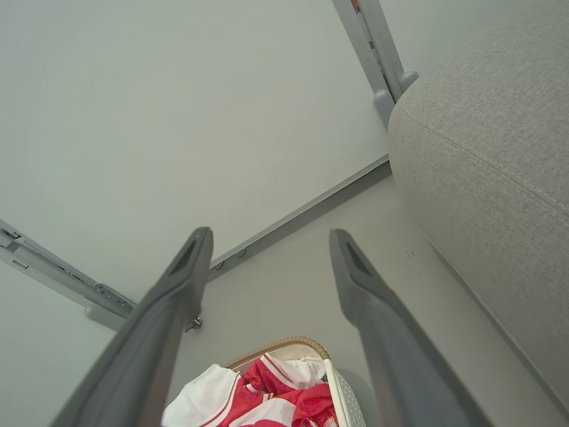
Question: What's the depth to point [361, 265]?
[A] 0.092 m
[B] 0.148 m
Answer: A

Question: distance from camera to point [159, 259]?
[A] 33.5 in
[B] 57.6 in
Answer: A

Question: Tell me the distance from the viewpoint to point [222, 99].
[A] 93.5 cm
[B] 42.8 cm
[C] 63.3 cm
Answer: C

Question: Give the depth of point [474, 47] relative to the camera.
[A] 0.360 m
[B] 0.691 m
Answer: A

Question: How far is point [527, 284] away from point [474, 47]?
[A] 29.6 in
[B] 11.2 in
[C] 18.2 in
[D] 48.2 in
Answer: B

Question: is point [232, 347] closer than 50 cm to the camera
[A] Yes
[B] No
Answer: B

